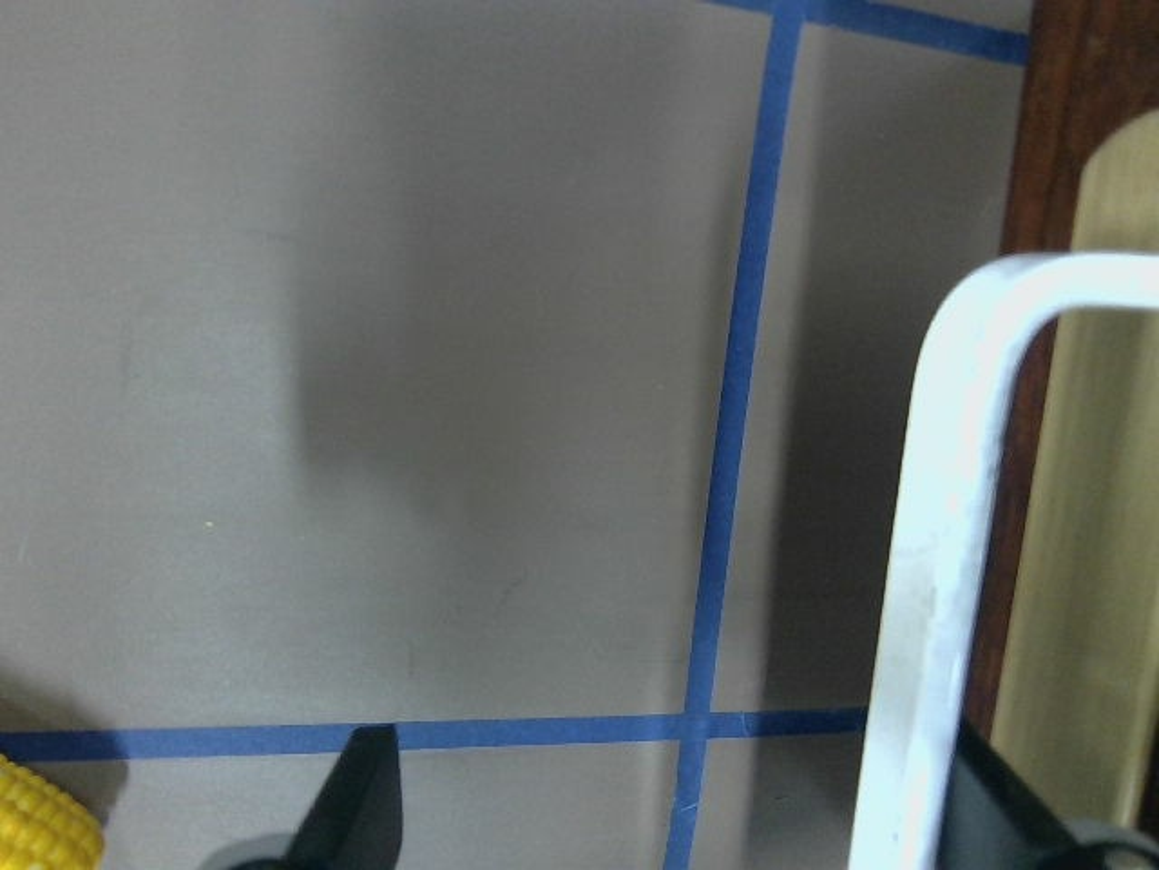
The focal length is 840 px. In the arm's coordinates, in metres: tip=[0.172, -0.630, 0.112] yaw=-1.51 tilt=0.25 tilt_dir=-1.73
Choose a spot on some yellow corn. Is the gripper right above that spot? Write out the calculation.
Yellow corn: pixel (49, 832)
Where the gripper would land: (535, 556)
Offset right in the picture ~ -0.141 m
Offset up in the picture ~ -0.057 m
Picture right, in the arm's axes = (cos(yaw), sin(yaw)) = (cos(-1.51), sin(-1.51)) = (0.061, -0.998)
Picture up, in the arm's axes = (-sin(yaw), cos(yaw)) = (0.998, 0.061)
Move = offset right * picture right + offset up * picture up = -0.141 * (0.061, -0.998) + (-0.057) * (0.998, 0.061) = (-0.065, 0.137) m
Goal = tip + move = (0.172, -0.630) + (-0.065, 0.137) = (0.107, -0.493) m
Distance to move = sqrt((-0.065)**2 + 0.137**2) = 0.152 m
Lined up (within 0.02 m)? 0.152 >= 0.02, so no
